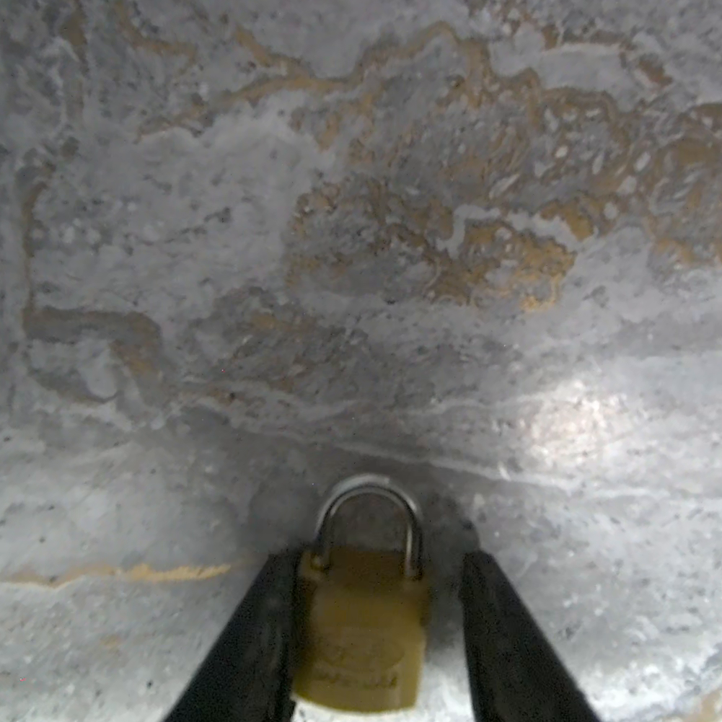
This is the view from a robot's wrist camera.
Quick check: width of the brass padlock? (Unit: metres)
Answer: Just about 0.024 m.
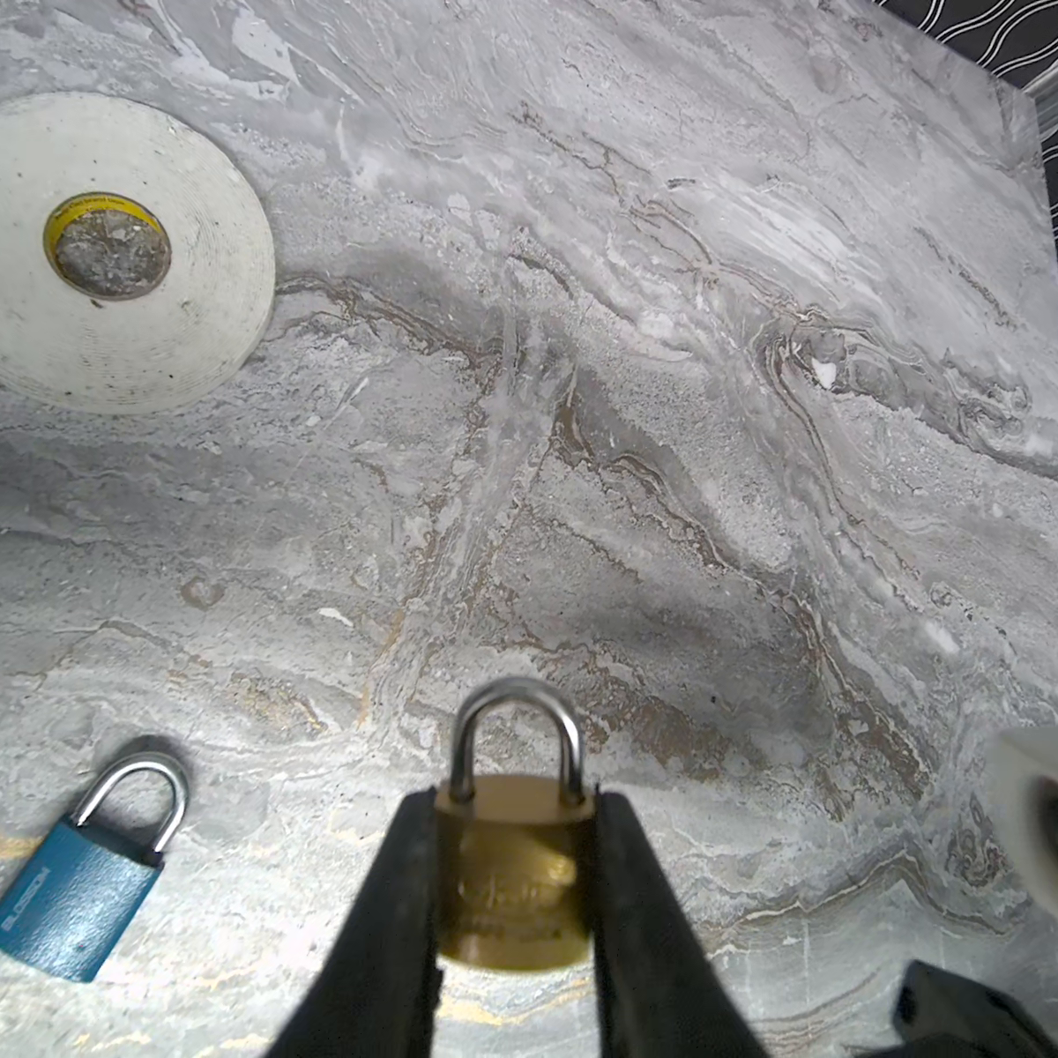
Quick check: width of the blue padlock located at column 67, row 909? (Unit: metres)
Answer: Just about 0.036 m.
